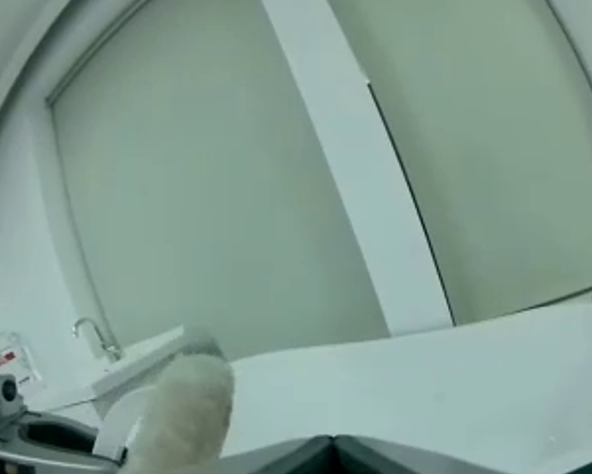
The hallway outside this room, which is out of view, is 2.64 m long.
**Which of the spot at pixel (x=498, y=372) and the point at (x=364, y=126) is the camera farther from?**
point at (x=364, y=126)

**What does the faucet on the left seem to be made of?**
Shiny metal, perhaps chrome

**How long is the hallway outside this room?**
The hallway is 2.64 m long.

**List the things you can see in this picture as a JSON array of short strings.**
["faucet", "fuzzy cream-coloured object", "white surface", "pale grey-green panels", "white vertical post", "dark gripper tips", "grey and black device at the lower left", "item with a red mark at the left edge"]

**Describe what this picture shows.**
A tilted, wide-angle view shows a white surface below large pale grey-green panels, with a faucet on the left and a fuzzy, cream-coloured object near the bottom.

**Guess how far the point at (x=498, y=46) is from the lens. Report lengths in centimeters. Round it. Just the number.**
80

